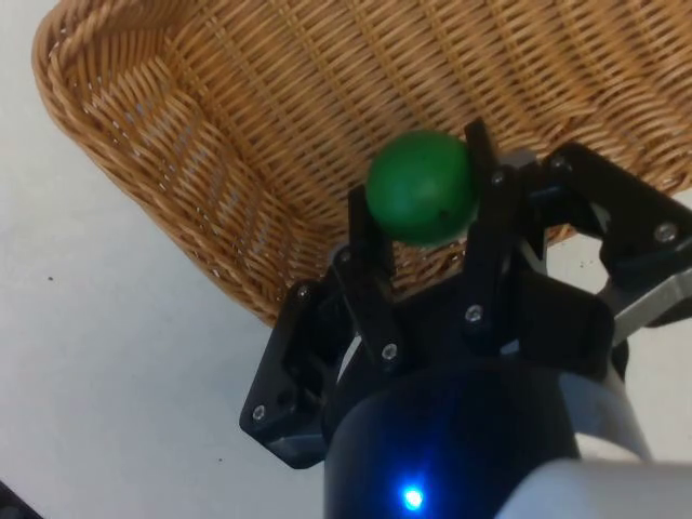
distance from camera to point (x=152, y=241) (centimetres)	37.7
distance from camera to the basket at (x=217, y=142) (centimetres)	31.4
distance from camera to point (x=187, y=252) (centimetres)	30.1
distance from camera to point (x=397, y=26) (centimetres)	28.4
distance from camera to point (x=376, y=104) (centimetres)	30.5
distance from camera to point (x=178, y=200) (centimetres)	29.3
